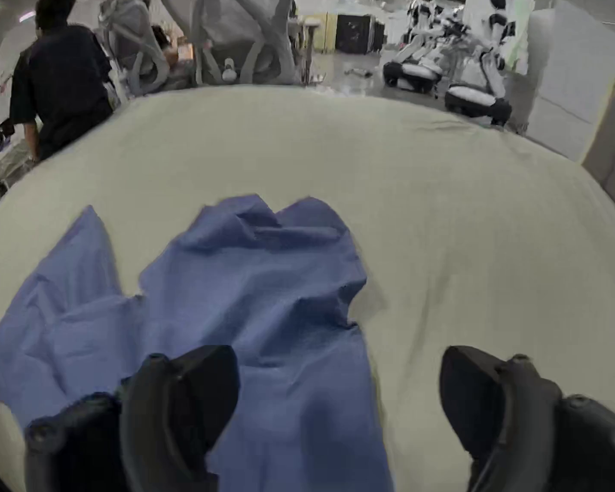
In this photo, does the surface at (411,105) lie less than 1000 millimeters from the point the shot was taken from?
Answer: yes
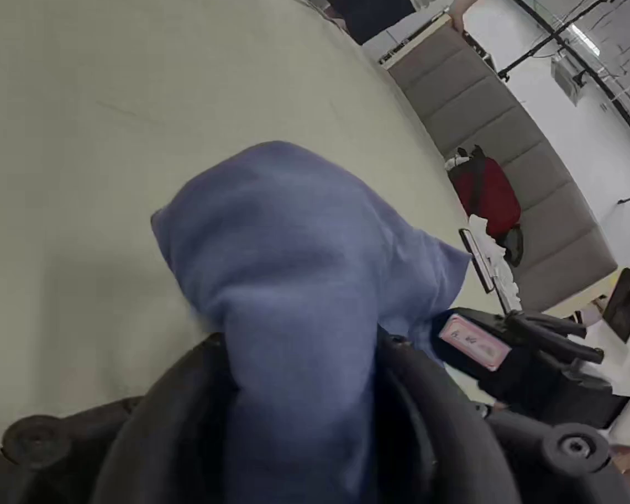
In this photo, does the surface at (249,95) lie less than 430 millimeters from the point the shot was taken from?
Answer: yes
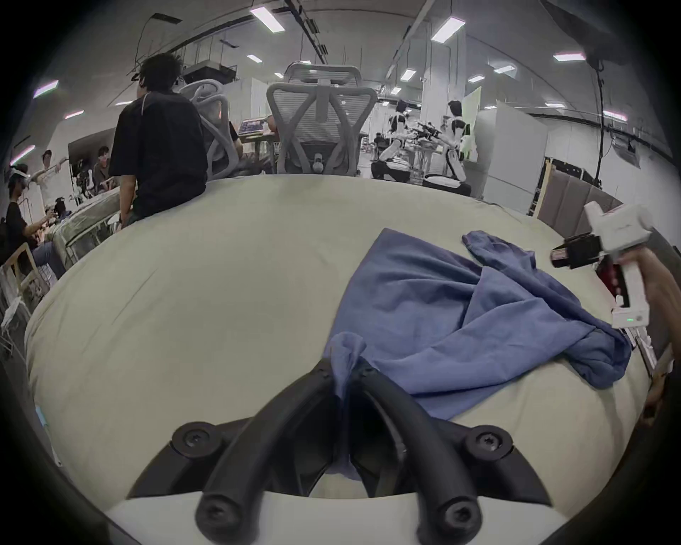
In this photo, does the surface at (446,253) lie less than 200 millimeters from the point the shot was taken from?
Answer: no
